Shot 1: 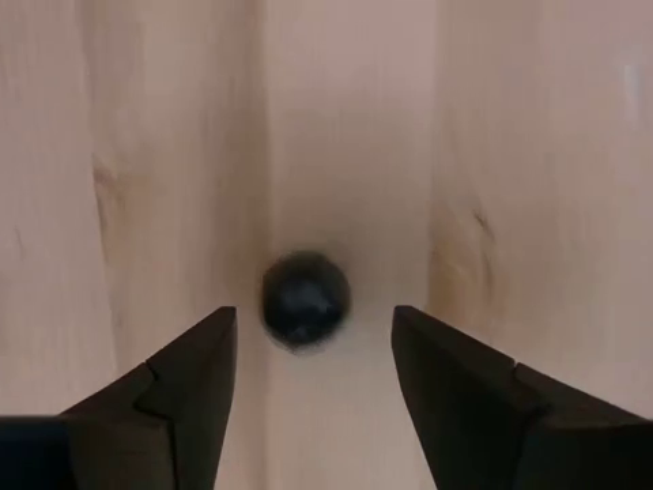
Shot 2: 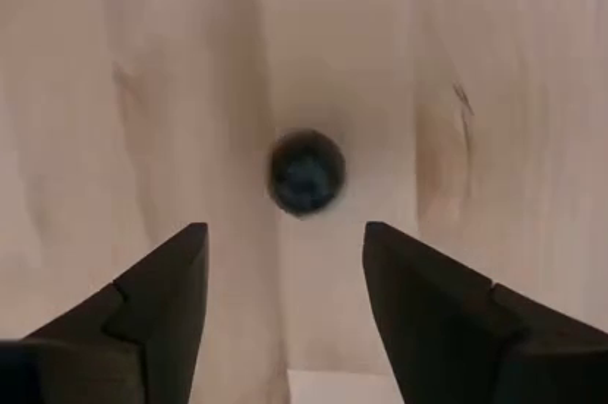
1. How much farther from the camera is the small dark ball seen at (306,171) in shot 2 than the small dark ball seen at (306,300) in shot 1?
2.8 centimeters.
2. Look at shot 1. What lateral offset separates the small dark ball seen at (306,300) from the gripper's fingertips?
Left: 0.5 centimeters.
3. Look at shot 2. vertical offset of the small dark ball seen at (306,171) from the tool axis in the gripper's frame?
Up: 0.7 centimeters.
